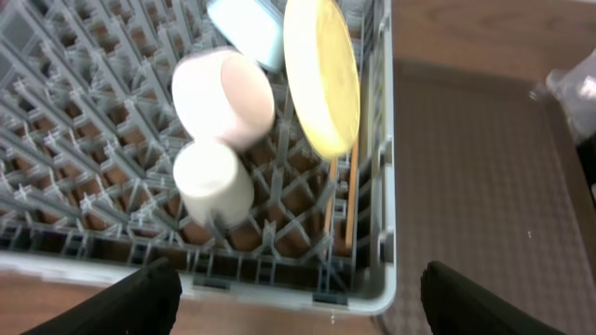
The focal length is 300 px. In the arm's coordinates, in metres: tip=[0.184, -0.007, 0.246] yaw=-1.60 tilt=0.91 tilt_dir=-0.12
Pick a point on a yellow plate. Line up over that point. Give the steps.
Yellow plate: pixel (321, 70)
Where the gripper would land: (275, 296)
Offset right in the image ≈ 0.032 m
Offset up in the image ≈ 0.184 m
Image right, in the arm's axes = (cos(yaw), sin(yaw)) = (cos(-1.60), sin(-1.60)) = (-0.029, -1.000)
Image up, in the arm's axes = (-sin(yaw), cos(yaw)) = (1.000, -0.029)
Move = offset right · image right + offset up · image up = 0.032 · (-0.029, -1.000) + 0.184 · (1.000, -0.029) = (0.183, -0.037) m
Target = tip + move = (0.184, -0.007) + (0.183, -0.037) = (0.367, -0.044) m
Length of the move = √(0.183² + (-0.037)²) = 0.187 m
Already lined up (within 0.02 m)? 0.187 ≥ 0.02, so no
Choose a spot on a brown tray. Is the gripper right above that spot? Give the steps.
Brown tray: pixel (497, 218)
Where the gripper would land: (275, 296)
Offset right in the image ≈ 0.291 m
Offset up in the image ≈ 0.101 m
Image right, in the arm's axes = (cos(yaw), sin(yaw)) = (cos(-1.60), sin(-1.60)) = (-0.029, -1.000)
Image up, in the arm's axes = (-sin(yaw), cos(yaw)) = (1.000, -0.029)
Move = offset right · image right + offset up · image up = 0.291 · (-0.029, -1.000) + 0.101 · (1.000, -0.029) = (0.093, -0.294) m
Target = tip + move = (0.184, -0.007) + (0.093, -0.294) = (0.277, -0.301) m
Length of the move = √(0.093² + (-0.294)²) = 0.308 m
Lined up (within 0.02 m)? 0.308 ≥ 0.02, so no
